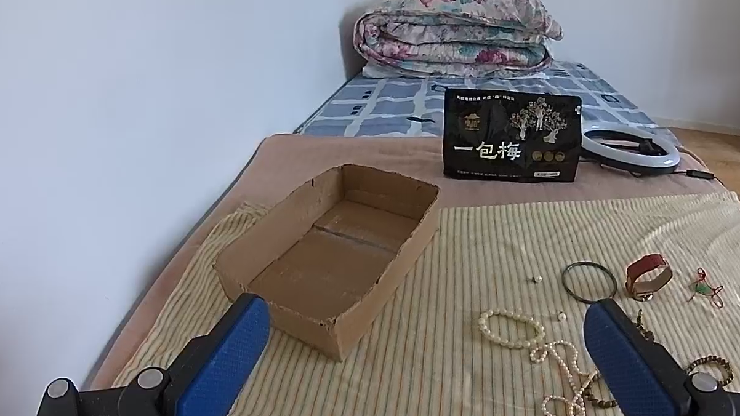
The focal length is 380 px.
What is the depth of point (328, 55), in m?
1.15
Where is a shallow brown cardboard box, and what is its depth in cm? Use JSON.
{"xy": [327, 257], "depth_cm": 46.5}
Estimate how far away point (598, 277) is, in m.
0.43
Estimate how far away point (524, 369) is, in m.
0.33
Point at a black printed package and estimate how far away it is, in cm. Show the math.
Position in the image: (498, 135)
Endpoints: (443, 132), (581, 139)
Apparent size = sqrt((581 - 443)^2 + (139 - 132)^2) = 138 px
Real size: about 23.7 cm
Distance = focal length * real size / apparent size = 380 * 23.7 / 138 = 65.3 cm
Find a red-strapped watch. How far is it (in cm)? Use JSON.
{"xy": [642, 290], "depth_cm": 39.3}
